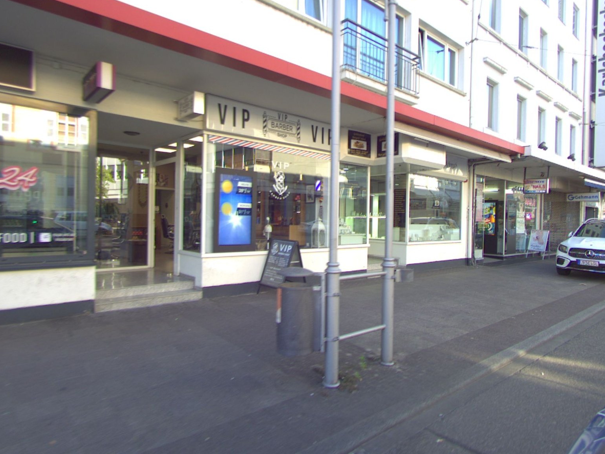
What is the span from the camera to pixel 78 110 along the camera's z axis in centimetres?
531

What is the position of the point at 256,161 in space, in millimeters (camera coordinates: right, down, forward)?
(-1261, -1729, 10672)

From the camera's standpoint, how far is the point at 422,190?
14.0 m

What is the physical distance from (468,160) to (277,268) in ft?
26.8

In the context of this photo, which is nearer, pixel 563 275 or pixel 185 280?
pixel 185 280

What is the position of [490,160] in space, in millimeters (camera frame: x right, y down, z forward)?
(5941, -2013, 12429)

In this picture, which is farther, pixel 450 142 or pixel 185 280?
pixel 450 142

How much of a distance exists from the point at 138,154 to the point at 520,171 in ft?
47.1

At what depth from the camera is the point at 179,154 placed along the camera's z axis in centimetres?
723

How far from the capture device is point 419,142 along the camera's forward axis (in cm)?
887

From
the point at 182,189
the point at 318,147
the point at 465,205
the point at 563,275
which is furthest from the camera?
the point at 465,205

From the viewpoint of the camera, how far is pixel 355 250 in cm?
907

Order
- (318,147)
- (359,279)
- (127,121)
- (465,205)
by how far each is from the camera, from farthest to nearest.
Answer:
1. (465,205)
2. (359,279)
3. (318,147)
4. (127,121)

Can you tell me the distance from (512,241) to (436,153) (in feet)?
27.0

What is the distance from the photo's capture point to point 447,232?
12.3 metres

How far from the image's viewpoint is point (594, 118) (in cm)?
2239

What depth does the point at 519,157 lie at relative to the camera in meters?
11.8

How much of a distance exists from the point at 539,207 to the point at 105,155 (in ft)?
56.7

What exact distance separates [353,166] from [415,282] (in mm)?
3046

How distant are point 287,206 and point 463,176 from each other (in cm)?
602

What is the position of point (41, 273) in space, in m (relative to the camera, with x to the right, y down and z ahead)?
(-3.42, 0.59, 5.07)

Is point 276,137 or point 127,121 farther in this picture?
point 276,137

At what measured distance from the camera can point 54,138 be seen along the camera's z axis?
16.9 feet
